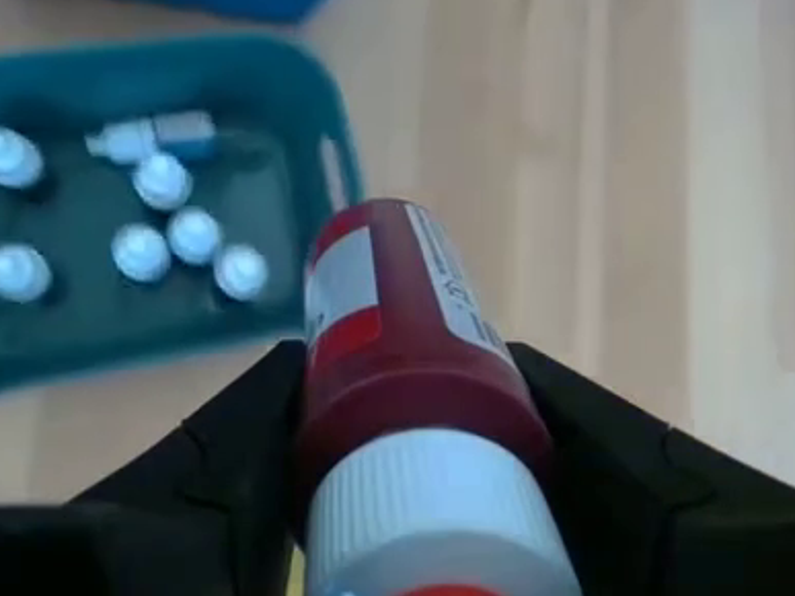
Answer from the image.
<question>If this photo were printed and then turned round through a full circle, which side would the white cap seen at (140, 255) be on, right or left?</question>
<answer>left</answer>
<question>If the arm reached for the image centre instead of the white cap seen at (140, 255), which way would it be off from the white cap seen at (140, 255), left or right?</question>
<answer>right</answer>
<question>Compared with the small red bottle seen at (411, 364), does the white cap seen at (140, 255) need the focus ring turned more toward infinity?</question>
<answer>yes</answer>
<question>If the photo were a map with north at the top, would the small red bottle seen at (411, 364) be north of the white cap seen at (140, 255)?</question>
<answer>no</answer>
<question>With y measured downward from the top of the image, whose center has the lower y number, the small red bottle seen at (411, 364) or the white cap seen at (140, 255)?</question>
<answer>the white cap</answer>
